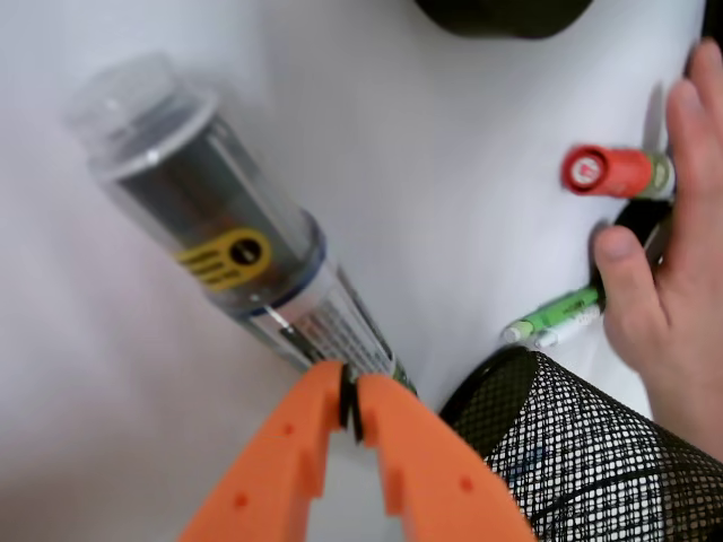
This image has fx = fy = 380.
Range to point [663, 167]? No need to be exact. Approx. 17 cm
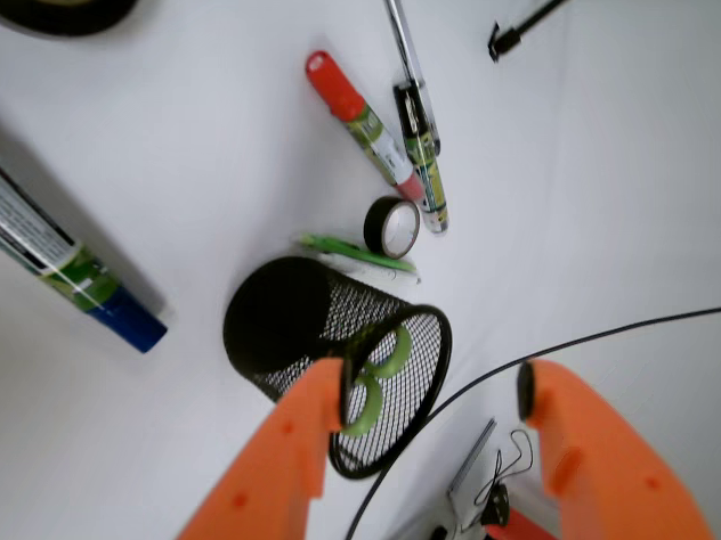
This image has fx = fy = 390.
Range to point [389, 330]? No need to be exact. Approx. 17 cm
